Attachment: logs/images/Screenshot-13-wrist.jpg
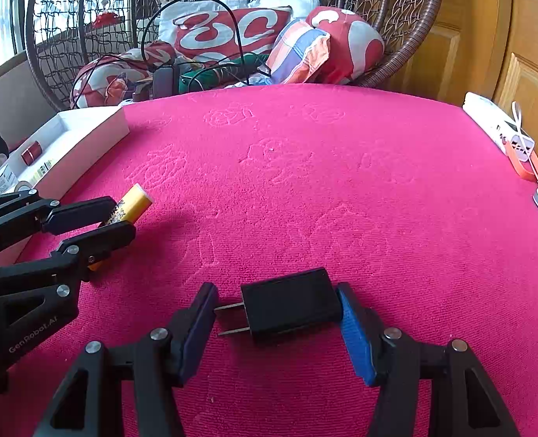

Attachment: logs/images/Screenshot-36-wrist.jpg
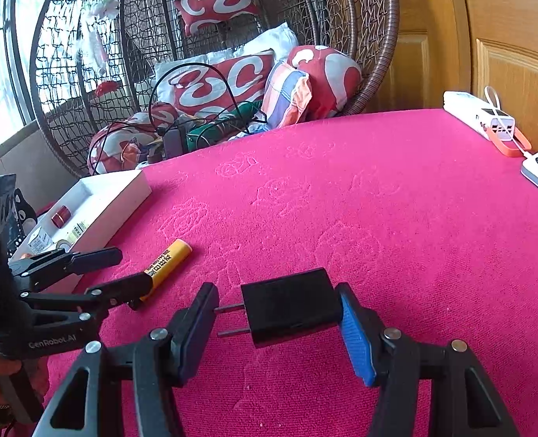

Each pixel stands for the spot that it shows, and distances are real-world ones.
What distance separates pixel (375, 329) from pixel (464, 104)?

42.2 centimetres

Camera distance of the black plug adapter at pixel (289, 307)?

9.9 centimetres

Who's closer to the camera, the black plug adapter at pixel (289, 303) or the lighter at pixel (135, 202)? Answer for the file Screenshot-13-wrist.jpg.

The black plug adapter

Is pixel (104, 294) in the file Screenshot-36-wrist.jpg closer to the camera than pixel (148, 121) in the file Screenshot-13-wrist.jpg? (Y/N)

Y

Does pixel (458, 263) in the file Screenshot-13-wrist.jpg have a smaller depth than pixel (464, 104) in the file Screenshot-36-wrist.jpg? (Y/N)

Y

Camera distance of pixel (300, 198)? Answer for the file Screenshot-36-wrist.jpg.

23.7 centimetres

